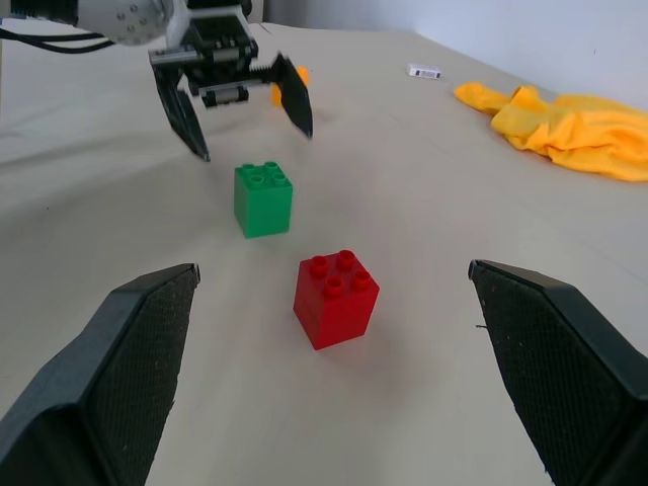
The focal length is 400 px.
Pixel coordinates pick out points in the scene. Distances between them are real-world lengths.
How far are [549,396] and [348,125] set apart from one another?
41.3 cm

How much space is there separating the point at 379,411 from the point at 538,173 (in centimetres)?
34.9

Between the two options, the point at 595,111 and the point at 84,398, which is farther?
the point at 595,111

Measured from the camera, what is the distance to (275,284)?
9.73 inches

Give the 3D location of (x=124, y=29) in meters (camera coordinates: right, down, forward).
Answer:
(-0.151, -0.166, 0.310)

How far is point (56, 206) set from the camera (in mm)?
274

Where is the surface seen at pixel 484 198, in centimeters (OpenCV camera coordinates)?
(15.3, -3.9, 36.4)

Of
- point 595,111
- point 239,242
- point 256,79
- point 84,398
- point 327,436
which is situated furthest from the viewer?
point 595,111

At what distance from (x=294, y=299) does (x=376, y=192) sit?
0.14 m

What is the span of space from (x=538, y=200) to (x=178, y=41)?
34.3 centimetres

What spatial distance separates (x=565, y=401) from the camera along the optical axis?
6.7cm

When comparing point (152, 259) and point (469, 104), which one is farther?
point (469, 104)

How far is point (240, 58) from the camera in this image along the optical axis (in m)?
0.31

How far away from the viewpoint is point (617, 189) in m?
0.42

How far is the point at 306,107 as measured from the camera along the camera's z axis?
342 millimetres

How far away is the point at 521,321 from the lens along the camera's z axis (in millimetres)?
79

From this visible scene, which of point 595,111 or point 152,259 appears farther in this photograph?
point 595,111

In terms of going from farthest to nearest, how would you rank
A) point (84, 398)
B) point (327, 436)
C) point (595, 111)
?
point (595, 111), point (327, 436), point (84, 398)

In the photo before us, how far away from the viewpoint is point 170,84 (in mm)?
294

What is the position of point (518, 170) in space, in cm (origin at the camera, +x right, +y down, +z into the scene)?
(21.6, -7.6, 42.4)

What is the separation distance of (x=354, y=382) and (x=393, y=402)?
21mm

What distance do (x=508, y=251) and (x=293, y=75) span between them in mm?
226

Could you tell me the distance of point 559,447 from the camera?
6.8 cm
